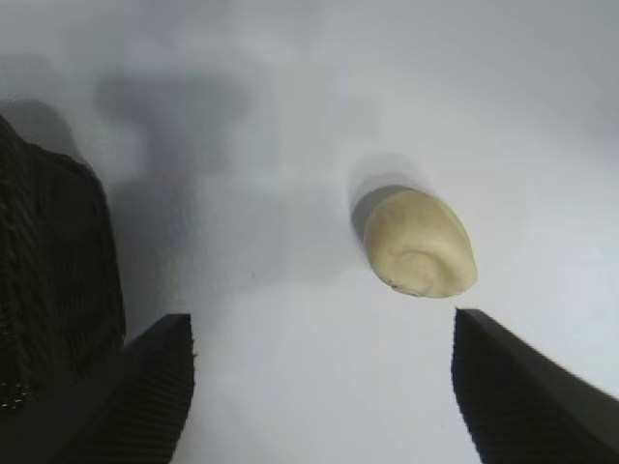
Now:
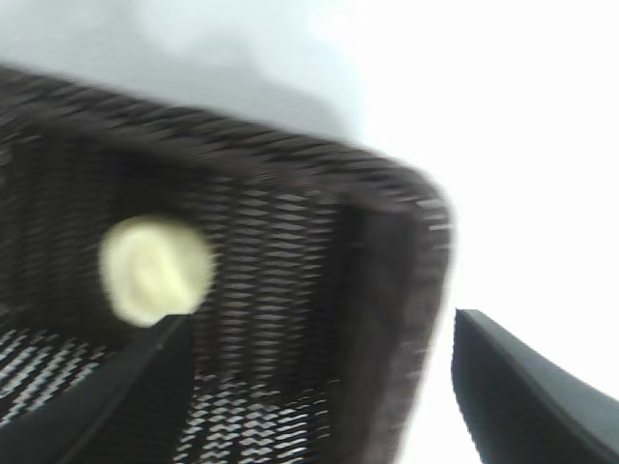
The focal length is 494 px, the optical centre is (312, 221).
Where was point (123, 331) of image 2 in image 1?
out of view
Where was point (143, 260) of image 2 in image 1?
out of view
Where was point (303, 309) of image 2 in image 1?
out of view
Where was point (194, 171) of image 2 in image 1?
out of view
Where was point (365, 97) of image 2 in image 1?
out of view
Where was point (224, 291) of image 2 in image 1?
out of view
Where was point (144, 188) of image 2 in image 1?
out of view
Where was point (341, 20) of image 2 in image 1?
out of view
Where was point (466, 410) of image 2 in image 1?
on the gripper
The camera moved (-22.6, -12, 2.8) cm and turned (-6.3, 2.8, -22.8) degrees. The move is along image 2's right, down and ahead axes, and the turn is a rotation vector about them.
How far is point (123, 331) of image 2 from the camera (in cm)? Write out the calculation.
Match in image 1: out of view, so can't triangulate
Depth by eye ≈ 30.5 cm
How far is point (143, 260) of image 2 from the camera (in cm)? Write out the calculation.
Match in image 1: out of view, so can't triangulate
Depth by eye ≈ 30.0 cm
